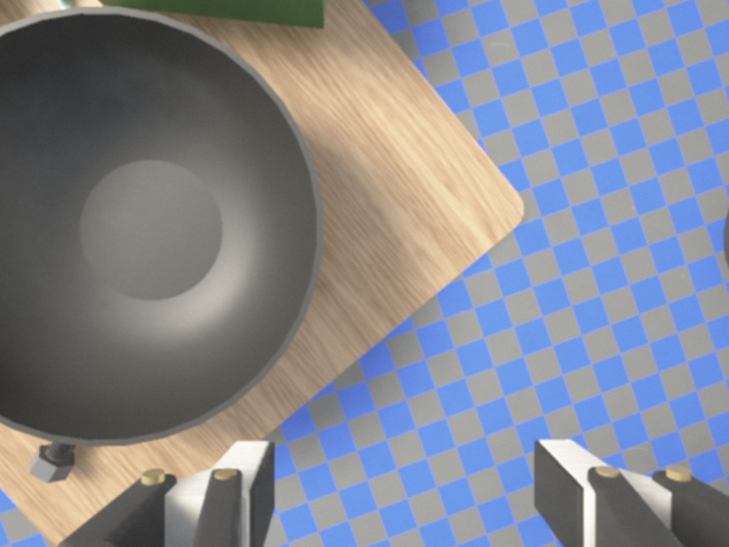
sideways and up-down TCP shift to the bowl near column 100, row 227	left: 6.0 in / up: 2.8 in
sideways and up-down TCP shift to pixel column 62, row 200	left: 6.7 in / up: 3.3 in
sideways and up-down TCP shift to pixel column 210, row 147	left: 3.6 in / up: 4.5 in
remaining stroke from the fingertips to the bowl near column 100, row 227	6.1 in
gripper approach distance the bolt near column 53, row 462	5.6 in
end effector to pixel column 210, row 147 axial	6.0 in
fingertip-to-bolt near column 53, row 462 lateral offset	left: 6.7 in
